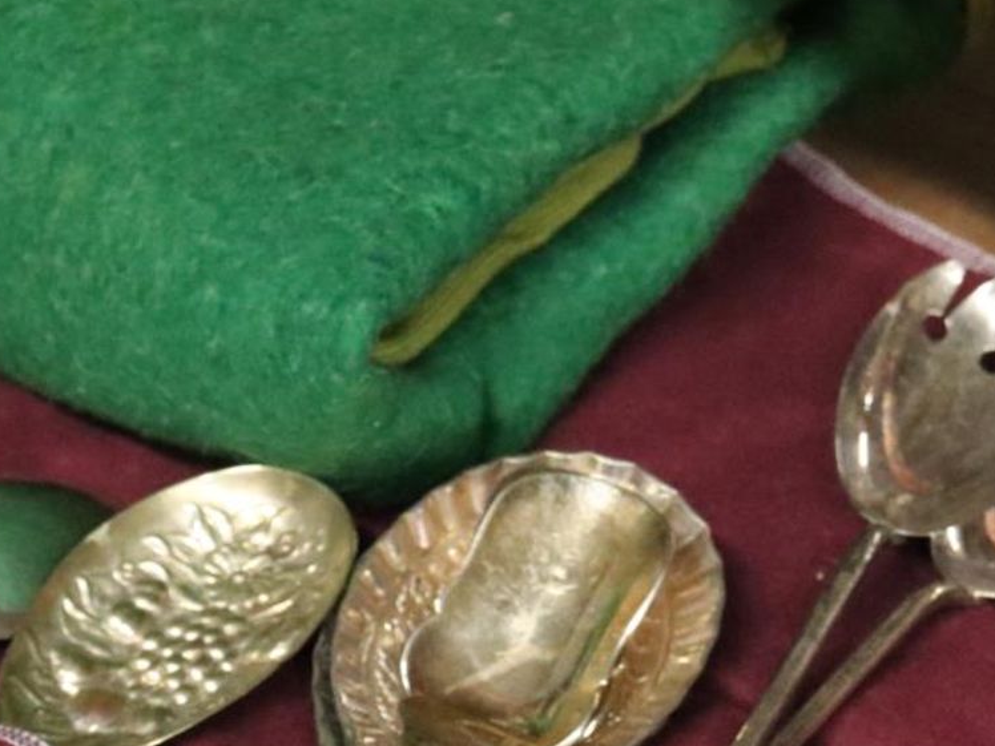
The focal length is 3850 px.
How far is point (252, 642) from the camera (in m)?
0.767
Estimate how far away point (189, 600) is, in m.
0.771
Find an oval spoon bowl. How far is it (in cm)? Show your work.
Pixel: (174, 609)
Edge pixels: (4, 722), (338, 497)
Span in the image = √((338 - 4)² + (722 - 497)²) = 403 px
Actual span ≈ 8.1 cm
Depth = focal length × actual span / span in the image = 3850 × 8.1 / 403 = 77.4 cm
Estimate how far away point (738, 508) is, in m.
0.828
